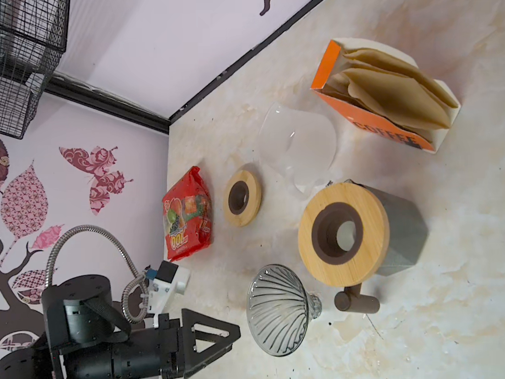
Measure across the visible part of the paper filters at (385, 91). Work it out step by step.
Real size: about 16.1 cm
Edge pixels: (320, 62), (454, 122)
Size in the image = sqrt((454 - 320)^2 + (122 - 62)^2) = 147 px
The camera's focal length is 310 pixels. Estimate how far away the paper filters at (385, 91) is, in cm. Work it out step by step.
Depth = focal length * real size / size in the image = 310 * 16.1 / 147 = 34.0 cm
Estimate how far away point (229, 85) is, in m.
0.689
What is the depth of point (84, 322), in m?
0.335
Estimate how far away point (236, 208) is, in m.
0.587
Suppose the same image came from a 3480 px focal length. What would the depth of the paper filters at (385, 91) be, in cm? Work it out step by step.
Depth = focal length * real size / size in the image = 3480 * 16.1 / 147 = 381.1 cm
